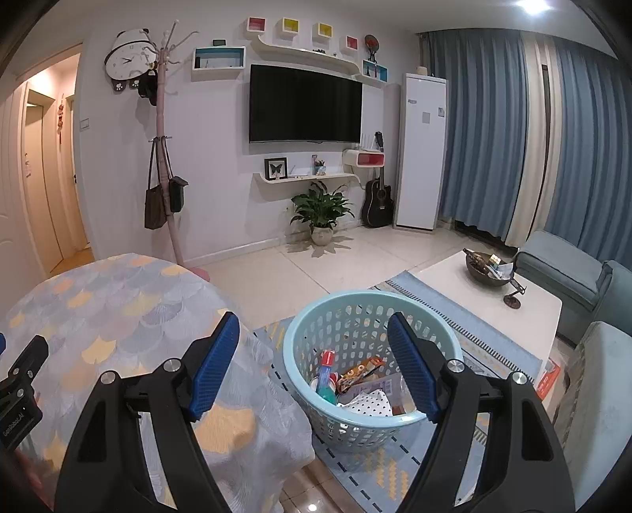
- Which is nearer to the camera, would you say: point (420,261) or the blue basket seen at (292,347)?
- The blue basket seen at (292,347).
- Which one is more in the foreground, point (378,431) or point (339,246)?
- Point (378,431).
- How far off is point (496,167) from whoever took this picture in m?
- Approx. 1.85 m.
